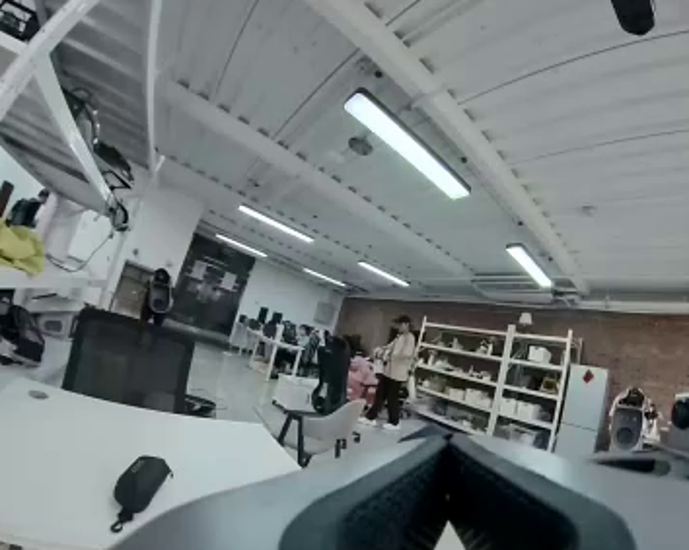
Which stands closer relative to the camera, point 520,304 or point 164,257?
point 520,304

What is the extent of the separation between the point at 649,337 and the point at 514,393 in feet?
7.17

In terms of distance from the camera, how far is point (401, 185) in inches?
124.06

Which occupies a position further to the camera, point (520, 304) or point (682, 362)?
point (520, 304)

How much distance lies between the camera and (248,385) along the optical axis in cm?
442.3

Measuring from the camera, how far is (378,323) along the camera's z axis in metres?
6.19

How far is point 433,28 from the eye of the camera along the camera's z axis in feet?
4.70

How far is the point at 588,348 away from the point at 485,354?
1638mm

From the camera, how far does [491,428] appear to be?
363.1 cm

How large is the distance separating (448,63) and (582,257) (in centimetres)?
286.8

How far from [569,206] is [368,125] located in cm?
200.5

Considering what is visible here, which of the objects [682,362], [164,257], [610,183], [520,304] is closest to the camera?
[610,183]

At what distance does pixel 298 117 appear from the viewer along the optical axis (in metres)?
2.70

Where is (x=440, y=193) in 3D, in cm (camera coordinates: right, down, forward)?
(99.0, -89.3, 298.3)

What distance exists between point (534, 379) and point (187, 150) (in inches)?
235.98

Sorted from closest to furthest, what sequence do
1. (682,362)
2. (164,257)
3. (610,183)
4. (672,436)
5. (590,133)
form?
1. (672,436)
2. (590,133)
3. (610,183)
4. (682,362)
5. (164,257)

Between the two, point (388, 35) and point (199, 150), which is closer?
point (388, 35)

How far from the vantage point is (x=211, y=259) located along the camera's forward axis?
597.2 centimetres

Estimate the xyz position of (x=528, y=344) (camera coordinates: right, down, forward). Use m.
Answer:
(2.750, 1.083, 3.807)

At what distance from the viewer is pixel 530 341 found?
3.78 meters

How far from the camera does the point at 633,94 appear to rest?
1.06m

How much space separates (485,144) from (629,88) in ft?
3.58

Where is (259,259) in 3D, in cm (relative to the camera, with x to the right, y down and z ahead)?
(-161.7, -29.9, 582.4)
